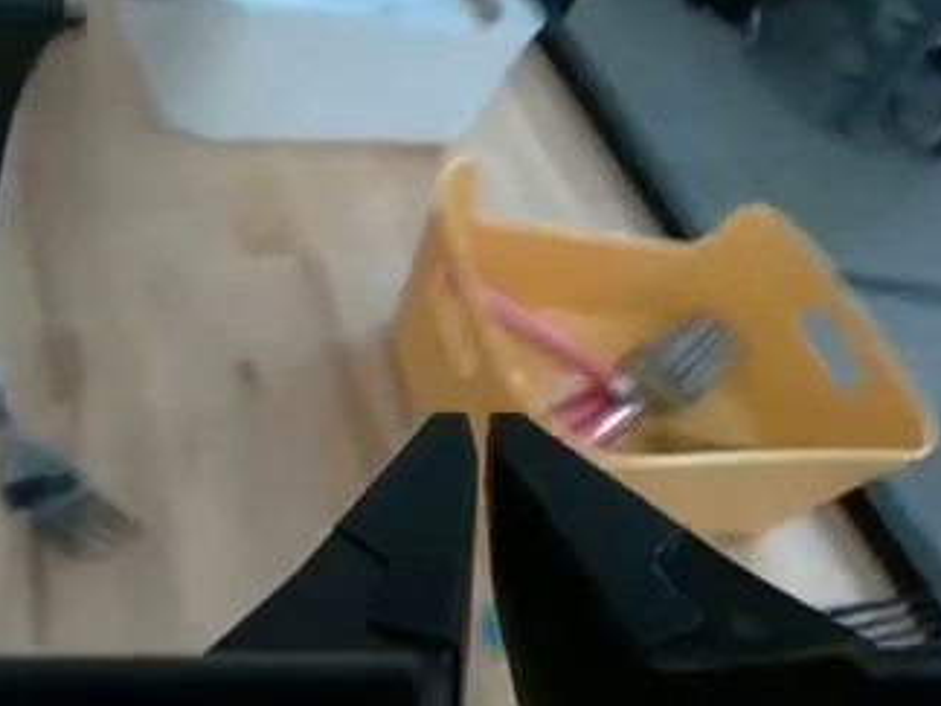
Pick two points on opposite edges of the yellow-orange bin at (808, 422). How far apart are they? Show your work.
True span ≈ 21.0 cm
Edge pixels: (421, 237), (926, 452)
Span in pixels = √((926 - 421)² + (452 - 237)²) = 549 px
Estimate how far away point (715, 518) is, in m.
0.364
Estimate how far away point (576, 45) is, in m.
0.659
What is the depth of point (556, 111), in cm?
60.8
